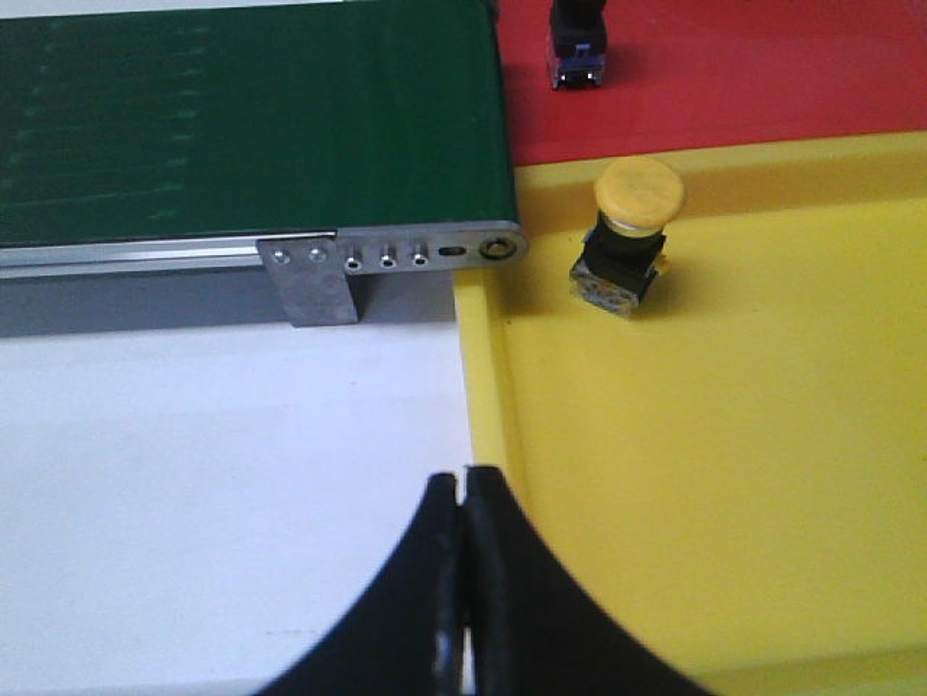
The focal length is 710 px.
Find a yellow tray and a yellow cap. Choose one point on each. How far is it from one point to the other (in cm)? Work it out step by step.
Yellow tray: at (716, 453), depth ≈ 31.6 cm
Yellow cap: at (639, 192), depth ≈ 29.5 cm
Difference in the image plane ≈ 11.8 cm
Depth difference = 31.6 - 29.5 = 2.1 cm
Total distance = √(difference in the image plane² + depth difference²) = √(11.8² + 2.1²) = 12.0 cm
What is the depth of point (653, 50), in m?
0.457
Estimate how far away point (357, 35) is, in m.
0.361
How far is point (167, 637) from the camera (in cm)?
28.6
